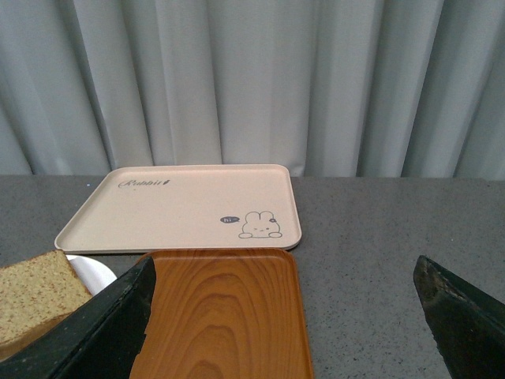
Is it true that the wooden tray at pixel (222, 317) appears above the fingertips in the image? No.
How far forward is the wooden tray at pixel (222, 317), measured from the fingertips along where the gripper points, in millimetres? 168 millimetres forward.
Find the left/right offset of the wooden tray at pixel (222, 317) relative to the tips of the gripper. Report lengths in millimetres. Roughly 45 millimetres left for the wooden tray at pixel (222, 317).
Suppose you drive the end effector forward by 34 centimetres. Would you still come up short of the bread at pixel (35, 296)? No.
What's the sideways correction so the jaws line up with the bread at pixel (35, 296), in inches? 9.2 inches left, roughly.
